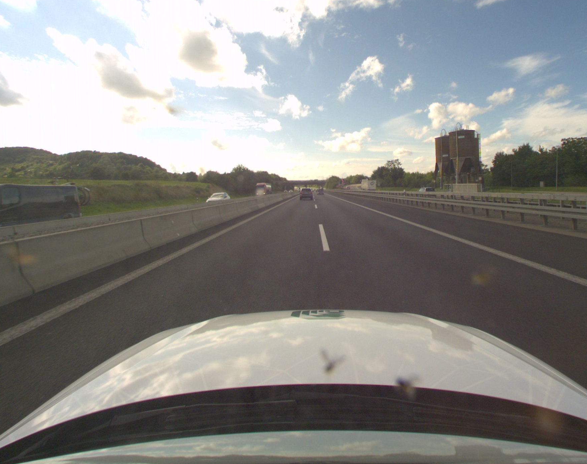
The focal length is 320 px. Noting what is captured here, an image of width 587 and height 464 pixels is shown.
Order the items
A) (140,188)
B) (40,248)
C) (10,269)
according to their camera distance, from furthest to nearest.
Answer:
(140,188)
(40,248)
(10,269)

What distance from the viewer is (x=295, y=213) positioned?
68.1ft

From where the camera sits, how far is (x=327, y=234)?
10.9 metres

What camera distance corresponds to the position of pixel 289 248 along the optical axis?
8.49m

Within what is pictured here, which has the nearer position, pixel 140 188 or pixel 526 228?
pixel 526 228

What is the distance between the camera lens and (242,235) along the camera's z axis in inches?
438

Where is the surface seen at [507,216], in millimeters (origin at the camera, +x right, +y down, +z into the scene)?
(10518, -747, 15326)

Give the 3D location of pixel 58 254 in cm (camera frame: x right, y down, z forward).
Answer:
(-404, 34, 597)

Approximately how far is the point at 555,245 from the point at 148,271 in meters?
9.27

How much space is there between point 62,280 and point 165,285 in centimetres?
182

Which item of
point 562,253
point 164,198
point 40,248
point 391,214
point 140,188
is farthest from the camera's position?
point 164,198

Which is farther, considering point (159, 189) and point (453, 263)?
point (159, 189)

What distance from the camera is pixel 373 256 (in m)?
7.24

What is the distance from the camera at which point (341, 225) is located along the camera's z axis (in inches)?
536

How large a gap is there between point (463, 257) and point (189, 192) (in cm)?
6475

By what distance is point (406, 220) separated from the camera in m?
14.6

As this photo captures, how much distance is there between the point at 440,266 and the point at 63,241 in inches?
272

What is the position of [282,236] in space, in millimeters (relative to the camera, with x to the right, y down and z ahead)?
(-316, 116, 10506)

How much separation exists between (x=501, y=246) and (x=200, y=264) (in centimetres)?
718

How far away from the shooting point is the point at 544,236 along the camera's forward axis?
9.19 meters

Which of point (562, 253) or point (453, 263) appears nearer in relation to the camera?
point (453, 263)

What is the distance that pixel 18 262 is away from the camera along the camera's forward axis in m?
5.24

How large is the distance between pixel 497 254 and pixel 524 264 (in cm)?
95
